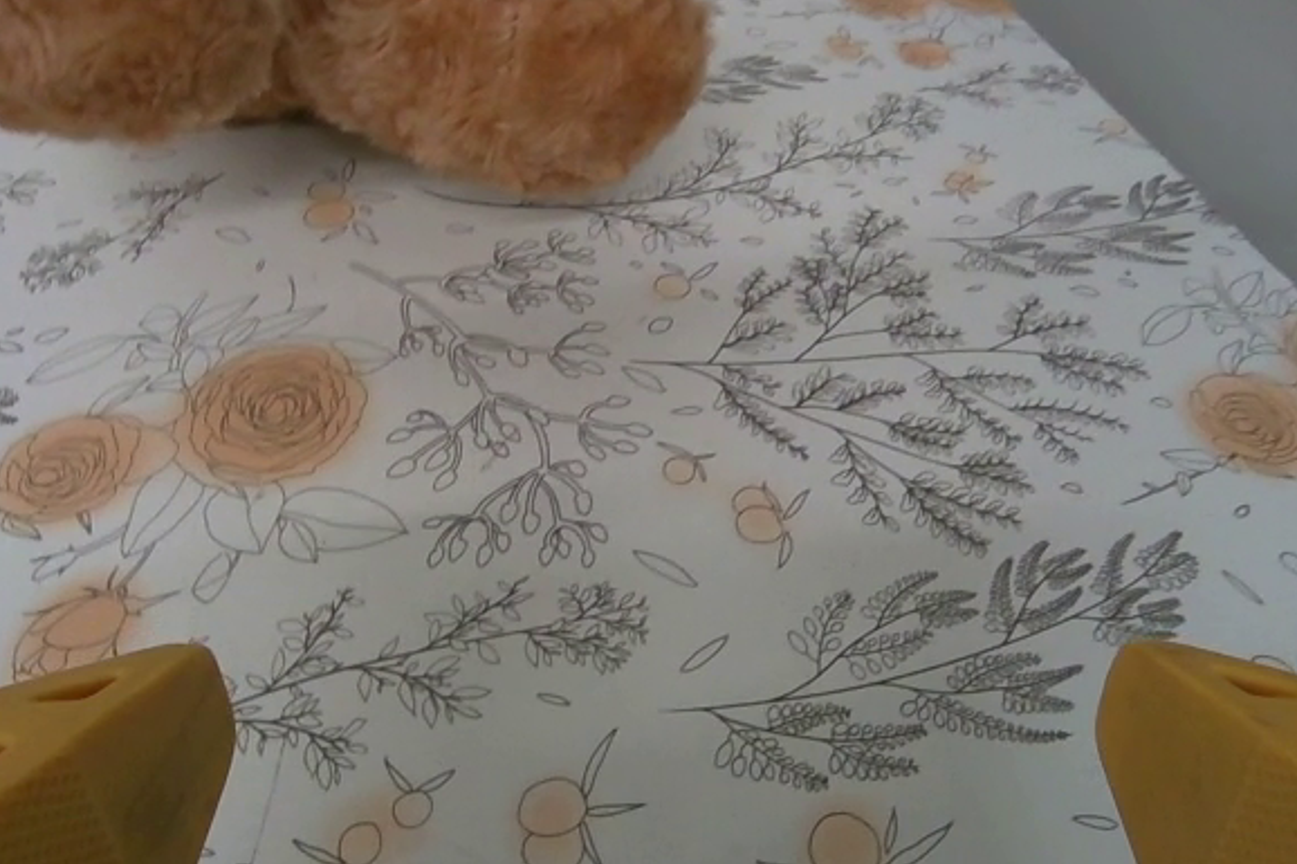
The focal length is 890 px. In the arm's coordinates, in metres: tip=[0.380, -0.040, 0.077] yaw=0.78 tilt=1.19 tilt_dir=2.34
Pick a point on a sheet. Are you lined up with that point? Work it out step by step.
Sheet: at (685, 539)
Going straight down, the gripper lands at: (653, 843)
Gap right in the image ≈ 0.006 m
Gap up in the image ≈ 0.056 m
Image right, in the arm's axes = (cos(yaw), sin(yaw)) = (cos(0.78), sin(0.78)) = (0.711, 0.703)
Image up, in the arm's axes = (-sin(yaw), cos(yaw)) = (-0.703, 0.711)
Move = gap right × image right + gap up × image up = 0.006 × (0.711, 0.703) + 0.056 × (-0.703, 0.711) = (-0.035, 0.044) m
Goal = tip + move = (0.380, -0.040) + (-0.035, 0.044) = (0.345, 0.004) m
Length of the move = √((-0.035)² + 0.044²) = 0.056 m
Lined up (within 0.02 m)? 0.056 ≥ 0.02, so no
